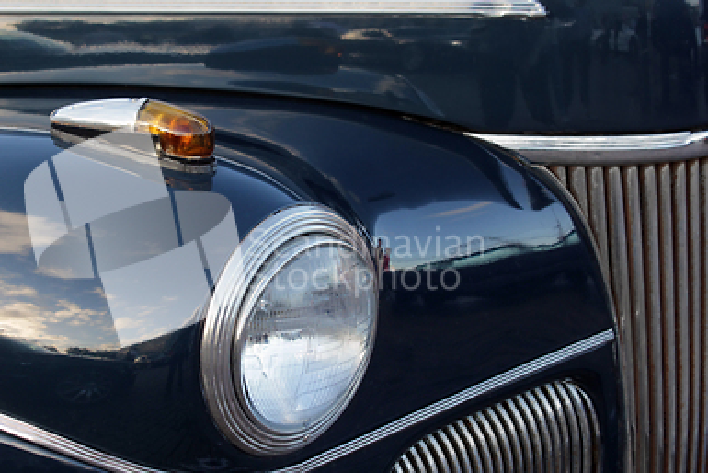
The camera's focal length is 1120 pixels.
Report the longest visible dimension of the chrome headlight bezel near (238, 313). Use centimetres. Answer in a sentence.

Tip to tip, the chrome headlight bezel near (238, 313) measures about 22.5cm.

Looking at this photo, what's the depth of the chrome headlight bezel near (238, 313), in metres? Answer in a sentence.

The distance between the lens and the chrome headlight bezel near (238, 313) is 1.000m.

